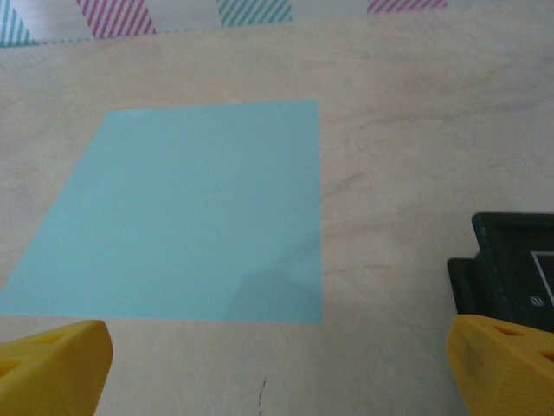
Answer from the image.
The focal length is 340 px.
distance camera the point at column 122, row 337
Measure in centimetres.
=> 17.7cm.
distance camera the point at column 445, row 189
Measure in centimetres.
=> 21.4cm.
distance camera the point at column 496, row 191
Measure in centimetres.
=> 20.9cm.
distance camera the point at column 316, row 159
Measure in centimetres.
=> 24.2cm.
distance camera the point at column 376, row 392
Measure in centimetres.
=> 14.9cm.
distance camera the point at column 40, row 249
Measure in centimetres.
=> 21.9cm.
